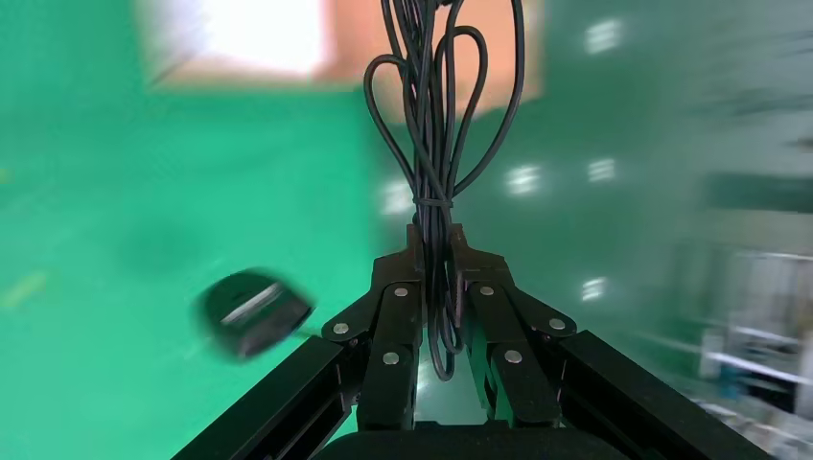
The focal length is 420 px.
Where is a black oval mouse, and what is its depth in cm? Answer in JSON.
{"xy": [255, 310], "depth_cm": 36.4}
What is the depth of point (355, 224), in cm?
46.4
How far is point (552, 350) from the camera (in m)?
0.097
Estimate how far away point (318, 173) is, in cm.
42.8
